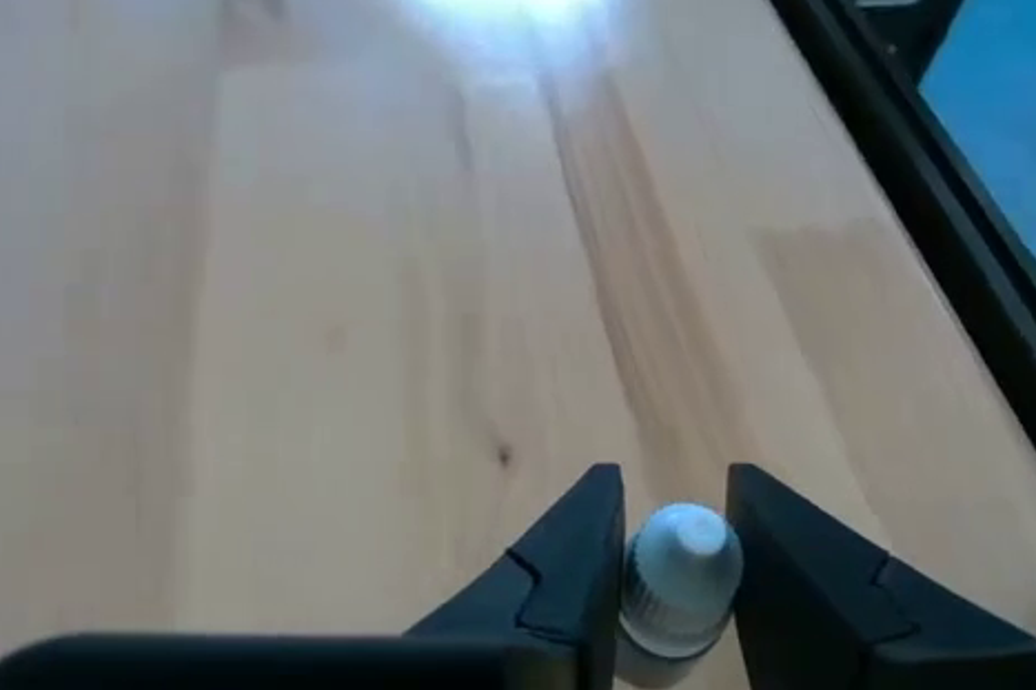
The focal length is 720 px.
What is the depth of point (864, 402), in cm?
17.2
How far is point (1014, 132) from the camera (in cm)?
155.0
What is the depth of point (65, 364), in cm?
15.7
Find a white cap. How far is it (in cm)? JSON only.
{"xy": [682, 551], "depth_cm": 8.9}
